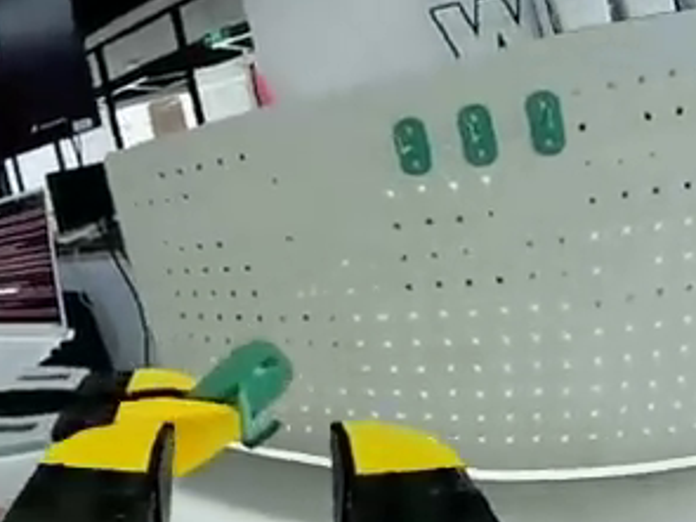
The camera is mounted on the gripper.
- Is it the case that the spot at pixel x=664, y=270 is closer to the camera than the spot at pixel x=331, y=41?
- yes
- How far is the spot at pixel x=182, y=161 from where the picture was taken in cm? No need to be exact.
- 45cm
- Please report the distance between the lens and the spot at pixel x=539, y=31. (in cm) No need to be exact.
- 241cm
